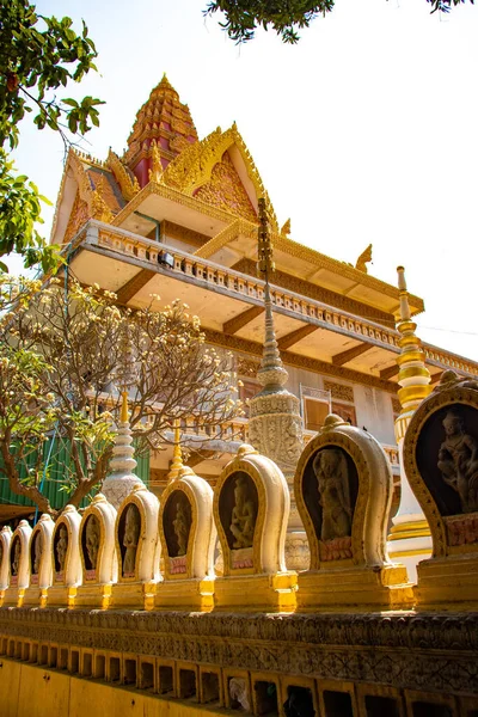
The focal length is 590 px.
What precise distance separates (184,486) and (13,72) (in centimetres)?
270

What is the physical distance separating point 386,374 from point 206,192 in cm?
845

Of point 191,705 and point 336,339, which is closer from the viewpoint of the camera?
point 191,705

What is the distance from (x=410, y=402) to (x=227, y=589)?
2178 millimetres

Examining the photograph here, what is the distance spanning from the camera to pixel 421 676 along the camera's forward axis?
1769 millimetres

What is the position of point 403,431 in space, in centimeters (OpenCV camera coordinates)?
(121, 54, 436)

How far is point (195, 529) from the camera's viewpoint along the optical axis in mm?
3072

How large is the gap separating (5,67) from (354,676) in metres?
3.67

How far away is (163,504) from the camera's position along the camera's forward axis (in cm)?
337

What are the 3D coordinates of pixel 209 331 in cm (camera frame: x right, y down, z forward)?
(-78, -72, 1575)

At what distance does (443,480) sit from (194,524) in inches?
57.6

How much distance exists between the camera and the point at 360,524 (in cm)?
223

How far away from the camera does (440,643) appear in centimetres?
171

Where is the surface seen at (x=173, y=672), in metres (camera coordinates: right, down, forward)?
(-0.31, 1.51, 2.84)

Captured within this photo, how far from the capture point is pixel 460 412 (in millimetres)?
2027

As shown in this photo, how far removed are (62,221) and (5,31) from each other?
19413 millimetres

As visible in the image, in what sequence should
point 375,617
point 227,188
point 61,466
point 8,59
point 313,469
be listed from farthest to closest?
point 227,188
point 61,466
point 8,59
point 313,469
point 375,617

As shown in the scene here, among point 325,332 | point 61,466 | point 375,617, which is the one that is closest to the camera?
point 375,617

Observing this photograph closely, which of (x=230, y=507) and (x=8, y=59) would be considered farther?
(x=8, y=59)

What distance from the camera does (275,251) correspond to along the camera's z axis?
1900 cm

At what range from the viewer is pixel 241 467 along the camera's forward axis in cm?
282

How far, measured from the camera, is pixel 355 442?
2.30 metres

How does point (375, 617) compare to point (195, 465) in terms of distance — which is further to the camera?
point (195, 465)
